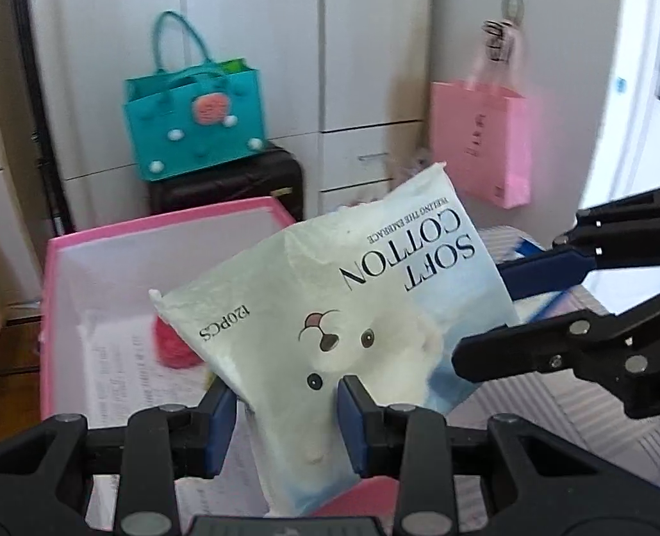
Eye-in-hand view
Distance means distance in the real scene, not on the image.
Length of the straight line joining the spot at 207,175 and the spot at 61,105? A rough figure will do.
Answer: 16 inches
For this image, determine the depth of the spot at 324,289. A rough figure will do.
Answer: 7 inches
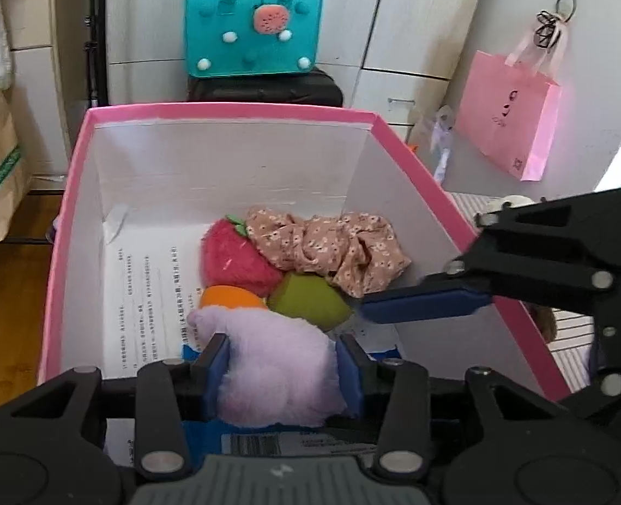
Length of the straight line joining the spot at 268,118 and the spot at 233,370? A rough figure will do.
Answer: 7 inches
For this image, determine the depth of the spot at 104,60. A rough figure will do.
Answer: 33 inches
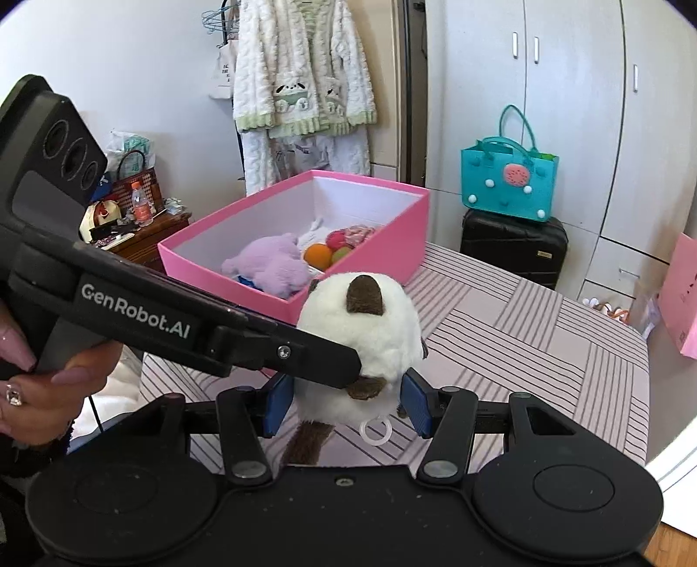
Length of the straight line joining the spot at 519,282 and the spot at 517,428? A rough figure will do.
Answer: 16 inches
For this image, determine the depth of the spot at 286,279. A rough figure will do.
Answer: 13 inches
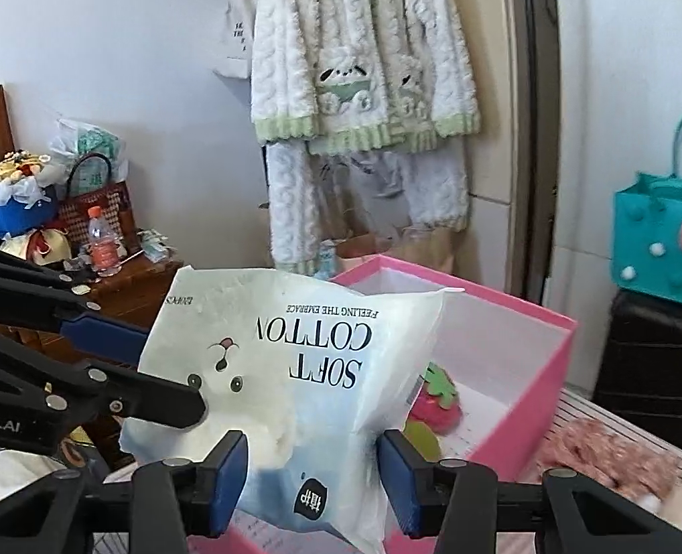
Length of the straight line joining the spot at 187,281 and the spot at 83,23? A rough figure will do.
Answer: 54 inches
For this image, determine the depth of the spot at 193,419. A rough figure will do.
Answer: 7 inches
